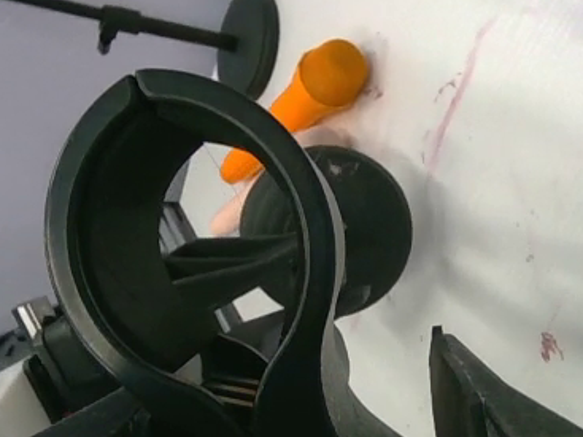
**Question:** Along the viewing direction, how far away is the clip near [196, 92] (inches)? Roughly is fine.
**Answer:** 4 inches.

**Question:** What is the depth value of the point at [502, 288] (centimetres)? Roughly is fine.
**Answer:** 35 centimetres.

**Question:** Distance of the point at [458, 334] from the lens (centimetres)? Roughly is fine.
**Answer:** 38 centimetres.

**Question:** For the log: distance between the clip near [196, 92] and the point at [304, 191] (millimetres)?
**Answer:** 24 millimetres.

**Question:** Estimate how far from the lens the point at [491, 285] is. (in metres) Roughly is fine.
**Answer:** 0.36 metres.

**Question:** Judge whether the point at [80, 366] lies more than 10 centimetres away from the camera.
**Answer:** Yes.

